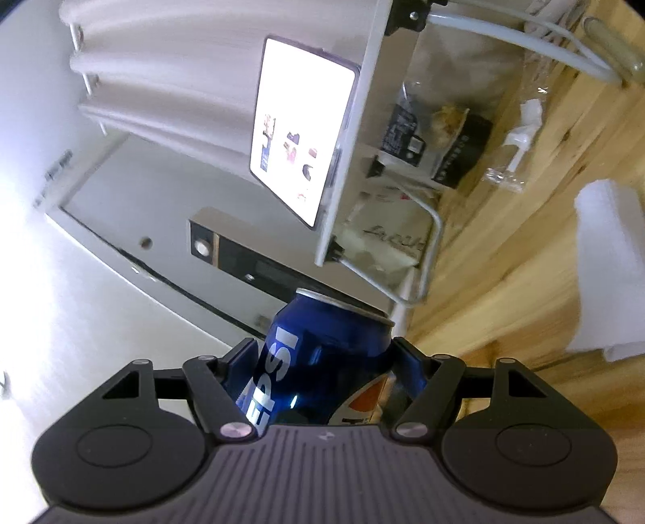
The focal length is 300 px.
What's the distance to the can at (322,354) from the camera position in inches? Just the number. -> 4.3
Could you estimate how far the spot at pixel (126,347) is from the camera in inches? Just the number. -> 28.9
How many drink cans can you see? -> Just one.
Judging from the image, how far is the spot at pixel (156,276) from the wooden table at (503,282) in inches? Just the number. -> 35.4
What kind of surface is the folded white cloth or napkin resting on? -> It is resting on a light brown wooden surface with visible grain.
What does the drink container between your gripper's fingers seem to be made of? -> It seems to be made of metal.
